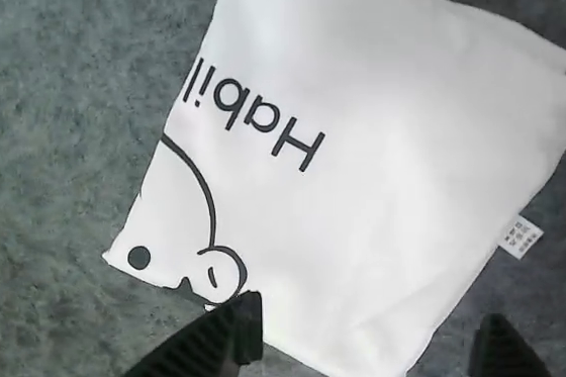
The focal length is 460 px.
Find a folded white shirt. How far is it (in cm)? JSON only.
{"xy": [368, 161], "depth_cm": 21.2}
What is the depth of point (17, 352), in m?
0.291
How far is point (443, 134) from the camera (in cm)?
20.2
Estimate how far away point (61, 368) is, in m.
0.288
